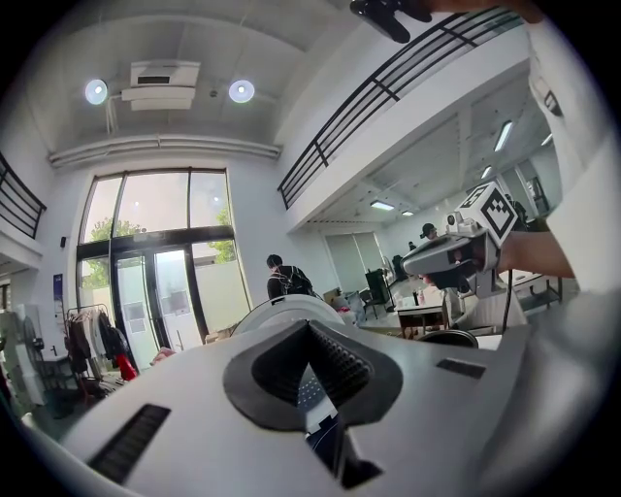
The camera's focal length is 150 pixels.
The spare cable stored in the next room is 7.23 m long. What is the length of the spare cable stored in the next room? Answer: The spare cable is 7.23 m long.
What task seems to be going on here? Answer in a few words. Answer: Using hand-held grippers, perhaps to record demonstrations.
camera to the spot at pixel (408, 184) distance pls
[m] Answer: about 3.08 m
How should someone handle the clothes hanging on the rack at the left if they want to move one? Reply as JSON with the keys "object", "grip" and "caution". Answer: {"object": "hanging clothes", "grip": "hold the hanger near its hook and lift it off the rail", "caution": "avoid tugging on the fabric or pulling the rack over"}
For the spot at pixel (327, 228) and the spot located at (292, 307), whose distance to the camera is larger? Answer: the spot at pixel (327, 228)
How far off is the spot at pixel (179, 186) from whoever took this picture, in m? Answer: about 2.58 m
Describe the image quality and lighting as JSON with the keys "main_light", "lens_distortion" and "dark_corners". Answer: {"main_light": "daylight from tall windows plus ceiling lights", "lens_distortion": "strong fisheye curve", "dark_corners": true}
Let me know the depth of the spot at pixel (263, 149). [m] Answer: about 3.46 m
